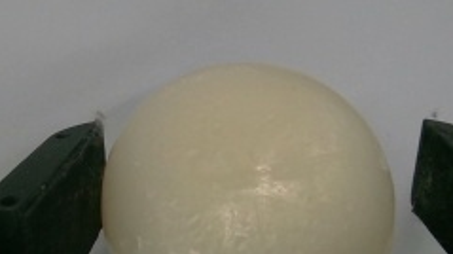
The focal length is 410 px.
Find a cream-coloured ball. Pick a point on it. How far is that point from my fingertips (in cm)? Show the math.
Where the fingertips would meet: at (253, 148), depth ≈ 11.4 cm
Cream-coloured ball: at (249, 188), depth ≈ 8.4 cm
Forward = object depth - fingertip depth = 8.4 - 11.4 = -3.0 cm
Right of the fingertips ≈ -0.3 cm
Down from the fingertips ≈ 0.6 cm
Straight-line distance = √(forward² + right² + down²) = √((-3.0)² + (-0.3)² + 0.6²) = 3.1 cm
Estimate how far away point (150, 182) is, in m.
0.09
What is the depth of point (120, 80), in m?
0.14
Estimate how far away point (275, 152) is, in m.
0.09
